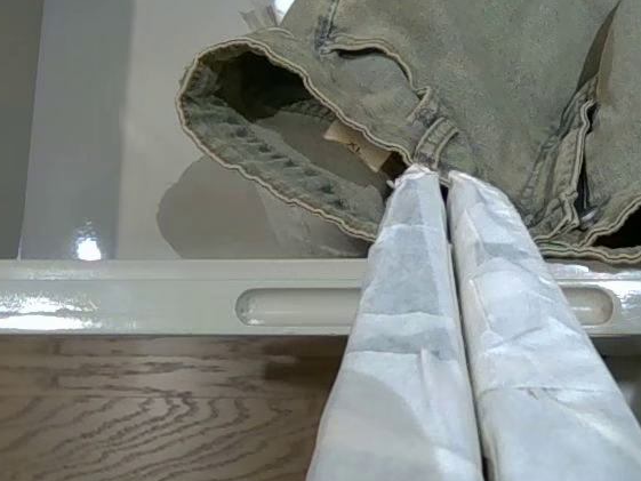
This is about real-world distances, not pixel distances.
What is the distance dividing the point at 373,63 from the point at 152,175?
172 millimetres

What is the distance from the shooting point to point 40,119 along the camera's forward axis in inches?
19.76

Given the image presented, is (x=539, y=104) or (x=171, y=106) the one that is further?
(x=171, y=106)

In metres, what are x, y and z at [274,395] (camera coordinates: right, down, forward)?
(-0.049, 0.178, 0.860)

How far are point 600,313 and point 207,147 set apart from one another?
0.183m

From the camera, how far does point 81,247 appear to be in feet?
1.598

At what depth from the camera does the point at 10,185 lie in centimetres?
47.9

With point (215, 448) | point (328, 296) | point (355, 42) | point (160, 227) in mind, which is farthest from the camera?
point (215, 448)

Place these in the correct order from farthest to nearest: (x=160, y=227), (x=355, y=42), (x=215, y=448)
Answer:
(x=215, y=448) → (x=160, y=227) → (x=355, y=42)

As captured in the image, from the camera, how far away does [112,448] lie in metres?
0.867

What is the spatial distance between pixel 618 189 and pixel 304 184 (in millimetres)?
146

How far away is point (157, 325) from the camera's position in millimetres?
315

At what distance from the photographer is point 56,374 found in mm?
890

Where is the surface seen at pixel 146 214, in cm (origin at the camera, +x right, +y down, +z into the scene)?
(-11.0, -1.7, 48.9)

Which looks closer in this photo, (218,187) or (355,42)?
(355,42)

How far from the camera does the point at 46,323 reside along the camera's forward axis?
1.057 feet

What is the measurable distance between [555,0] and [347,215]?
21.7 centimetres

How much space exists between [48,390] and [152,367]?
123 millimetres

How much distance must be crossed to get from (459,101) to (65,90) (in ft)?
0.881

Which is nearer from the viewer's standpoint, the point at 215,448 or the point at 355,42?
the point at 355,42

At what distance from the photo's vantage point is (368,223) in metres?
0.318

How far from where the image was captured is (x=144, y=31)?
51.1 cm

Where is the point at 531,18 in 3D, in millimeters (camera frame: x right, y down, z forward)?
(127, -132, 433)
